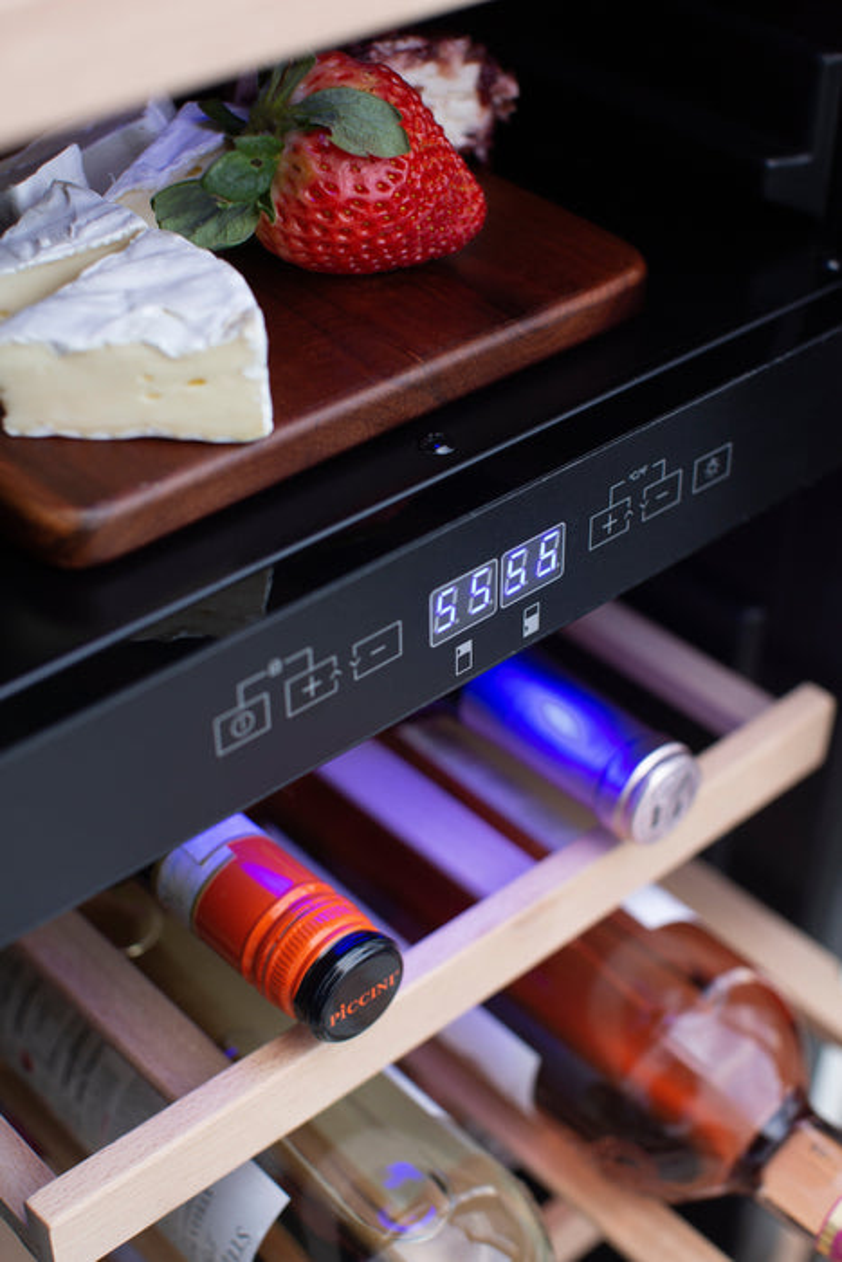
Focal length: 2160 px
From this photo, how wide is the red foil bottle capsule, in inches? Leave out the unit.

1.3

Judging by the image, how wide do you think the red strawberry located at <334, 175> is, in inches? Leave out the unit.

2.3

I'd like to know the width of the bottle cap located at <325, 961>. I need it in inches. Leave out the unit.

1.3

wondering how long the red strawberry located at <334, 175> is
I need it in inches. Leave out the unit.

3.4

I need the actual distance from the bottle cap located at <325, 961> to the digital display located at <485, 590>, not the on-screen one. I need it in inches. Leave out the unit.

4.3

